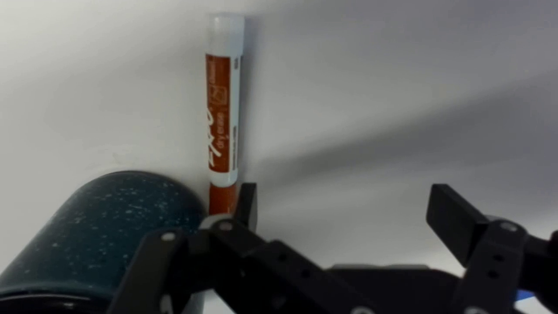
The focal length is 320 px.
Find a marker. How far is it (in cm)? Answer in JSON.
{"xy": [225, 23], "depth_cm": 15.6}
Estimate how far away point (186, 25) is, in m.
0.16
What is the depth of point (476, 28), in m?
0.17
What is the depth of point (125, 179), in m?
0.19
